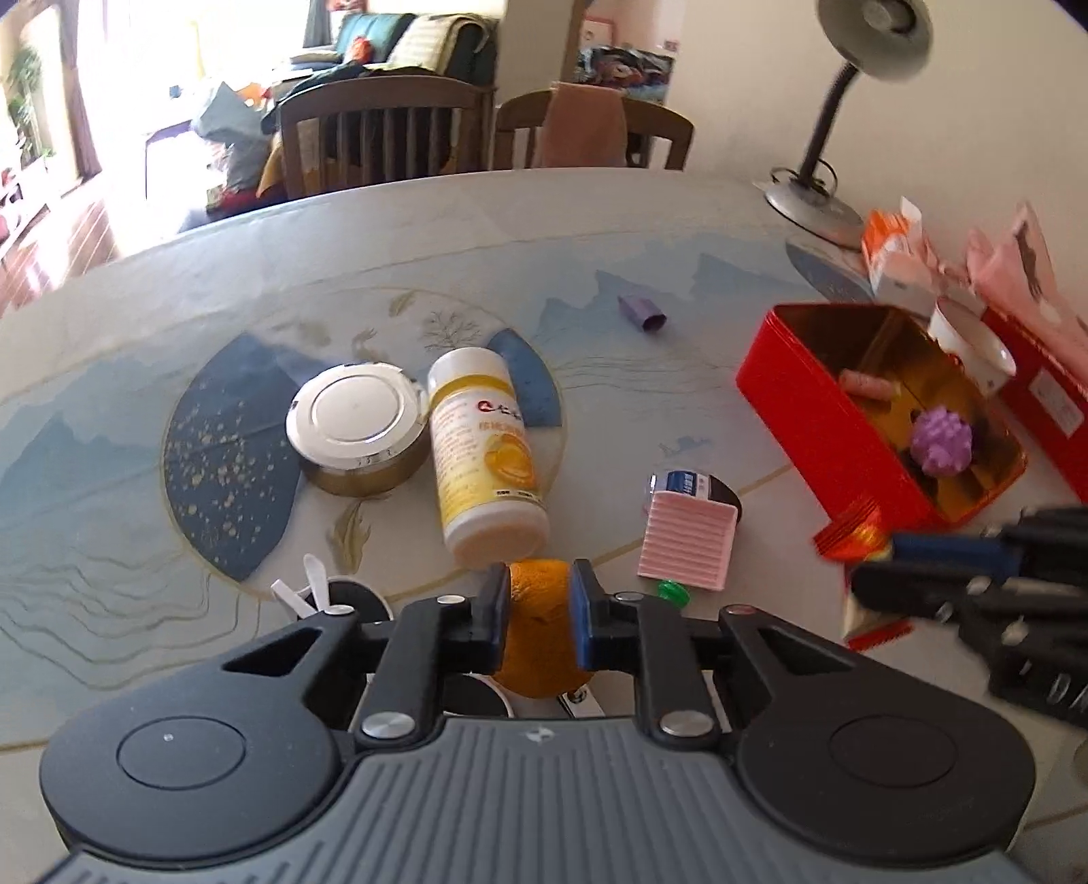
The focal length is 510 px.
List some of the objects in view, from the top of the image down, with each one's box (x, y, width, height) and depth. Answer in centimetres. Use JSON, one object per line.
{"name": "wooden chair", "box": [279, 75, 212, 124], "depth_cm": 95.4}
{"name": "wooden chair", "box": [492, 90, 202, 81], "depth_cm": 88.9}
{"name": "red box", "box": [736, 304, 290, 226], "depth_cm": 24.8}
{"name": "white yellow bottle", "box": [427, 347, 122, 222], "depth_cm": 19.6}
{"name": "purple spiky ball", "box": [909, 406, 63, 71], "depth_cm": 26.4}
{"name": "pink ridged block", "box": [637, 490, 101, 101], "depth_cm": 23.2}
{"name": "green bottle cap", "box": [657, 580, 33, 29], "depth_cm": 22.0}

